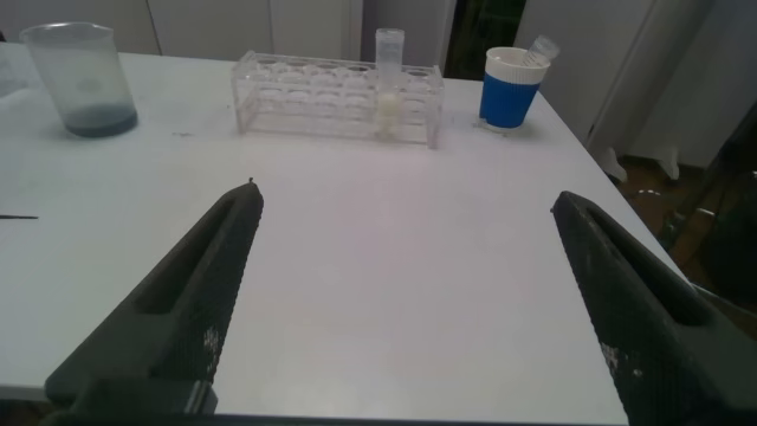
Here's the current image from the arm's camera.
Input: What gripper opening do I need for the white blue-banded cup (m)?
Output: Approximately 0.063 metres.
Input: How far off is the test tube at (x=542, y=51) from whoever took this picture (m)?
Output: 0.467 metres from the camera.
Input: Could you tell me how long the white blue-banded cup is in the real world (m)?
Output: It's 0.103 metres long.
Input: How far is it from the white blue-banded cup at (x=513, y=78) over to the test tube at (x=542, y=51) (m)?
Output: Roughly 0.056 metres in a straight line.
